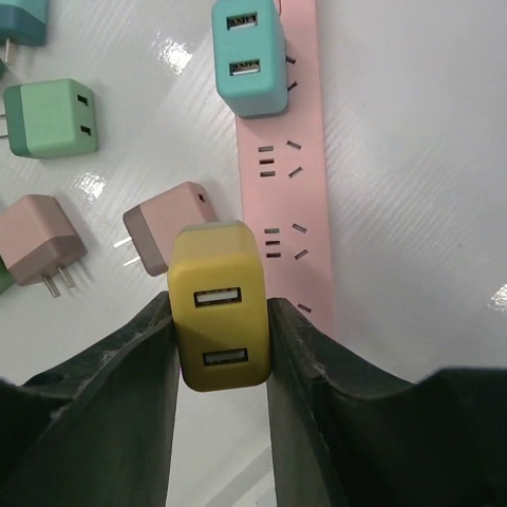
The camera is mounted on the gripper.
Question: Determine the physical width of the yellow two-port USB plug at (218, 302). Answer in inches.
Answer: 1.0 inches

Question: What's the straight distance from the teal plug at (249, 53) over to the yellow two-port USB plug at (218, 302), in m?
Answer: 0.107 metres

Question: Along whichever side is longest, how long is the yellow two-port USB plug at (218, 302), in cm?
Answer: 5.1 centimetres

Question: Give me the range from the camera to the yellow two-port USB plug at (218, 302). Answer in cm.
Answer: 11.2 centimetres

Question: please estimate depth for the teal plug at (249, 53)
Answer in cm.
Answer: 16.4 centimetres

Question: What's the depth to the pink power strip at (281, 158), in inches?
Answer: 8.3 inches

